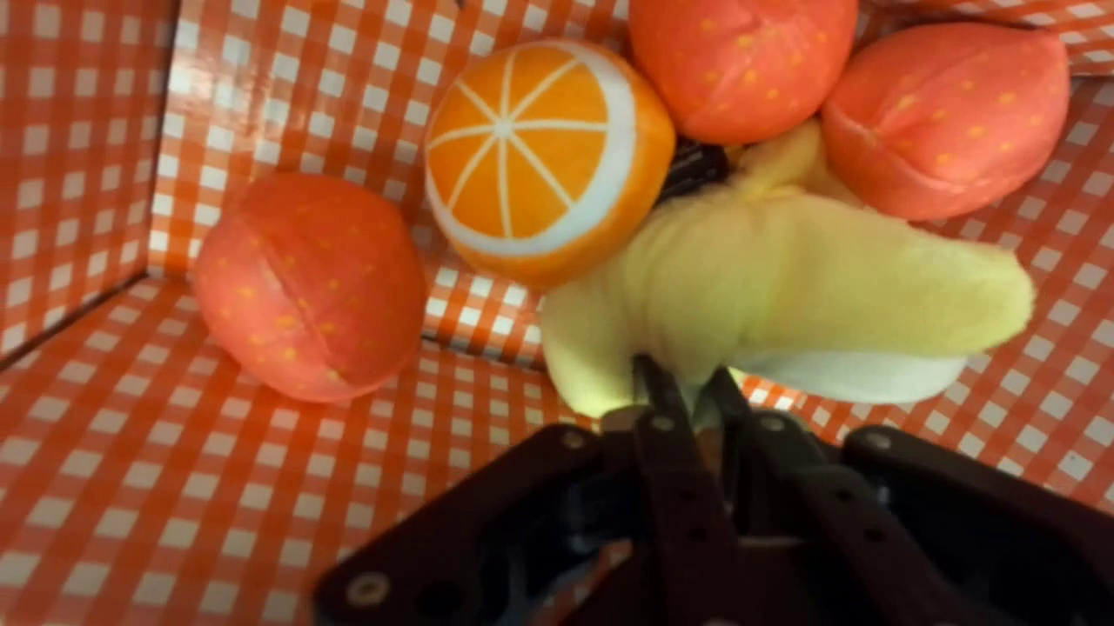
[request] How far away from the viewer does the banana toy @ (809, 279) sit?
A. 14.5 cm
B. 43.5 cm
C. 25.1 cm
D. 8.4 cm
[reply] A
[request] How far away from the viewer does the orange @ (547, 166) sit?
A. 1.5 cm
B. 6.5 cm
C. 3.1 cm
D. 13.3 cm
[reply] D
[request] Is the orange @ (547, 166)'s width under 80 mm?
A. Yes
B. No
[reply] A
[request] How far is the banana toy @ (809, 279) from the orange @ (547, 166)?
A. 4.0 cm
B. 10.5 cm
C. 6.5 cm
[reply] C
